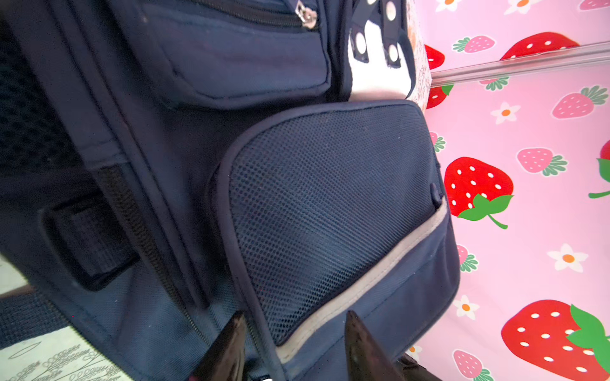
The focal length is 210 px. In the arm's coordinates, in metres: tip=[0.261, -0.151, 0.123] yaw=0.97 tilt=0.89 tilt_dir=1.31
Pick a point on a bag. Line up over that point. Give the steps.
Bag: pixel (214, 88)
Where the gripper would land: (279, 313)
Error right in the image ≈ -0.010 m
Error up in the image ≈ 0.094 m
Image right, in the arm's axes = (cos(yaw), sin(yaw)) = (cos(0.97), sin(0.97)) = (0.565, 0.825)
Image up, in the arm's axes = (-sin(yaw), cos(yaw)) = (-0.825, 0.565)
Move = error right × image right + error up × image up = -0.010 × (0.565, 0.825) + 0.094 × (-0.825, 0.565) = (-0.083, 0.045) m
New position = tip + move = (0.261, -0.151) + (-0.083, 0.045) = (0.178, -0.106) m
Length of the move = √((-0.083)² + 0.045²) = 0.094 m
Lined up to begin with (within 0.02 m)? 0.094 ≥ 0.02, so no
